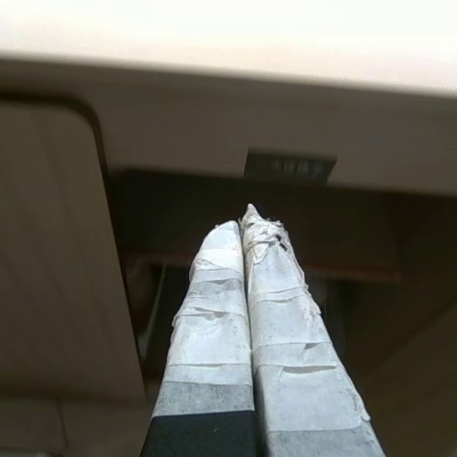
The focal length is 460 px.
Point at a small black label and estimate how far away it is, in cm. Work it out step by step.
Position in the image: (288, 167)
Edges: (245, 164), (331, 172)
Size in pixels = sqrt((331 - 245)**2 + (172 - 164)**2) = 86 px
Physical size ~ 6.9 cm
Distance = focal length * physical size / size in pixels = 460 * 6.9 / 86 = 36.9 cm
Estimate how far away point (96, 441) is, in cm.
106.9
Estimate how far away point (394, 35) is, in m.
0.30
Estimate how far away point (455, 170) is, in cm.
34.9
